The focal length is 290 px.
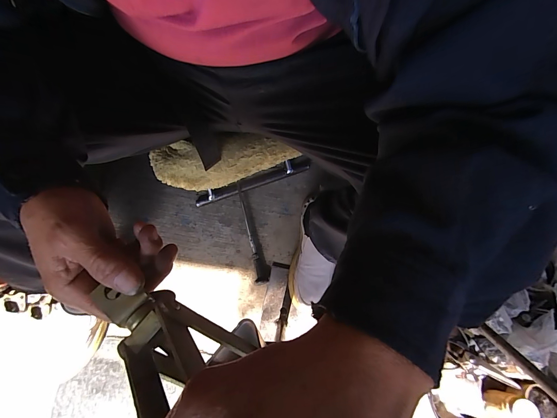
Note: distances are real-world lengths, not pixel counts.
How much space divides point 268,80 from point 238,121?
0.081m

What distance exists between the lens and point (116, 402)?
1.899 feet

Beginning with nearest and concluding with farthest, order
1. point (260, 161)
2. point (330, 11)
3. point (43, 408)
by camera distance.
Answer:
1. point (330, 11)
2. point (260, 161)
3. point (43, 408)

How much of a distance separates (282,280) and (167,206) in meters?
0.323

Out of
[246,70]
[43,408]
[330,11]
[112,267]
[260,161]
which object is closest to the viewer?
[112,267]

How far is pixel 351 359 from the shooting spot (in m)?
0.123

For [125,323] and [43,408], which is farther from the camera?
[43,408]

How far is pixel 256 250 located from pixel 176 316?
1.466 ft

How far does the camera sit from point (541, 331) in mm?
515

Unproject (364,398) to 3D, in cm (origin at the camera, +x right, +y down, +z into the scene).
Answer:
(3.3, 7.3, 11.3)

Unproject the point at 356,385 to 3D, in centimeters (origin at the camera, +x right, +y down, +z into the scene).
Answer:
(3.1, 7.0, 11.5)

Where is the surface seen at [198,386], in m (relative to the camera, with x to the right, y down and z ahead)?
(-0.033, 0.073, 0.119)

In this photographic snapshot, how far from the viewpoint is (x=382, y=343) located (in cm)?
12.6

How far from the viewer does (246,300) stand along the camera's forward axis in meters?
0.648

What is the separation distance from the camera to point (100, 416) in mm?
571

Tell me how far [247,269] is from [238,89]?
0.421 meters

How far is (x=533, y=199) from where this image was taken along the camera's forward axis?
14.7cm

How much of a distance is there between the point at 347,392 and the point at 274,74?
319 mm

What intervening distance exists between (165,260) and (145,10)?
216mm

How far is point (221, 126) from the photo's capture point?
0.411 m

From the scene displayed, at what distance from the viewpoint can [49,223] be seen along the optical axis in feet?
0.667

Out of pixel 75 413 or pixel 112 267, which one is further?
pixel 75 413

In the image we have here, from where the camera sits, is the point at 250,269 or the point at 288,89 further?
the point at 250,269
